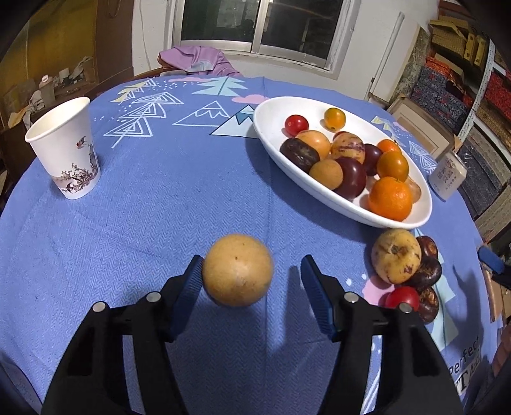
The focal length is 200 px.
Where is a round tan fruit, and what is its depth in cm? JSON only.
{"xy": [238, 264], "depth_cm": 10.2}
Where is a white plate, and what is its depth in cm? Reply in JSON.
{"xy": [270, 114], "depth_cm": 23.3}
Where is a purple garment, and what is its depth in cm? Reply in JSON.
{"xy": [194, 59], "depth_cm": 72.6}
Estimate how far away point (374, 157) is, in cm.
19.1
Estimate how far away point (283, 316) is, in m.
0.11
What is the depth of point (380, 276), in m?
0.13
